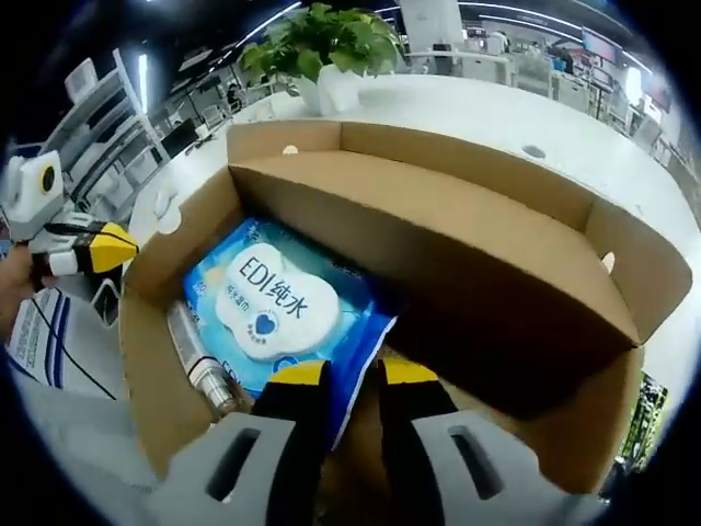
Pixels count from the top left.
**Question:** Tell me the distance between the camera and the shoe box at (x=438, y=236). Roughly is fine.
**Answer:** 3 inches.

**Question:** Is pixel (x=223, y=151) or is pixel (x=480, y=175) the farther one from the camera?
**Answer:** Pixel (x=223, y=151).

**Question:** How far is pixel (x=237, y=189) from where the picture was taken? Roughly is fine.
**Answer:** 8 inches.

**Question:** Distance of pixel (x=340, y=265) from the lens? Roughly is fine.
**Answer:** 6 inches.

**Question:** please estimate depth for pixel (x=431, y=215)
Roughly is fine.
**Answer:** 3 inches.

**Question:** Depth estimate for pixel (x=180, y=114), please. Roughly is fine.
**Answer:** 155 inches.

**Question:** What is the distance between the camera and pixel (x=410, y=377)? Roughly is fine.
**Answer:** 3 inches.

